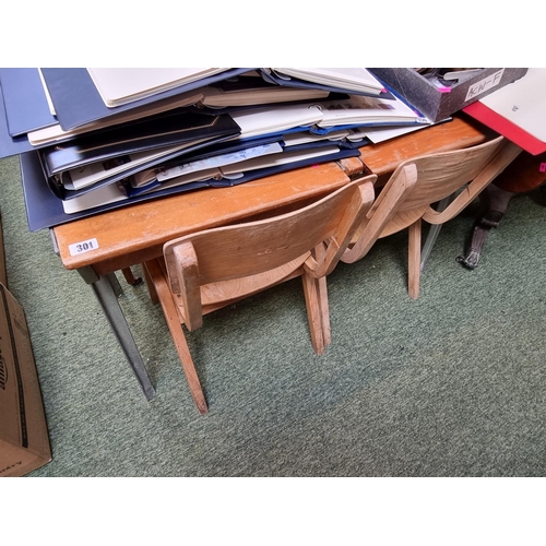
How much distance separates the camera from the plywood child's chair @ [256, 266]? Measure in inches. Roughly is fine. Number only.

35

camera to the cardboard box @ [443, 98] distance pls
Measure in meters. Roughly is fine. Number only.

1.00

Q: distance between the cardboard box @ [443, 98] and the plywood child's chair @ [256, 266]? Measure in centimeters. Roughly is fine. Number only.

48

